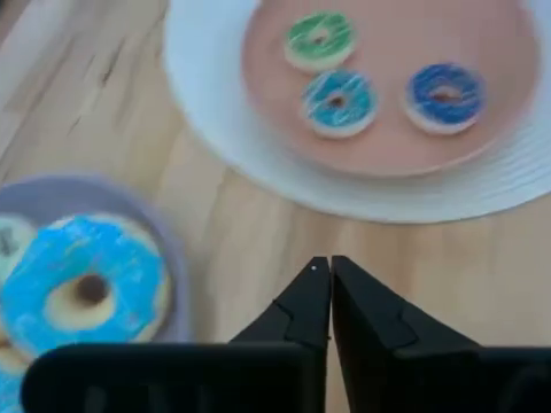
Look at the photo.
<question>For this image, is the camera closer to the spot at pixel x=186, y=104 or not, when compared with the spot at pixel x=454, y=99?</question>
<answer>no</answer>
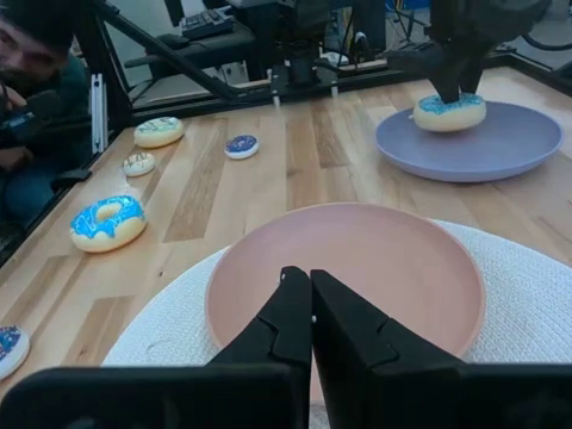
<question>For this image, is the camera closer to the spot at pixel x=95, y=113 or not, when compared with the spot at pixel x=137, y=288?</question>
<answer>no</answer>
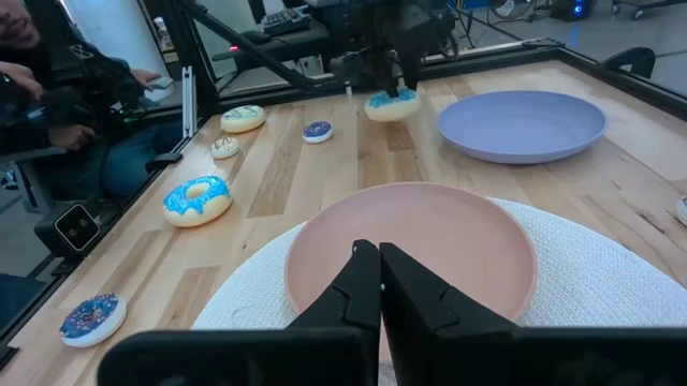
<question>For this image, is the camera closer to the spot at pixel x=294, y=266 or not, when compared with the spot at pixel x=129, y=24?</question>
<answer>yes</answer>
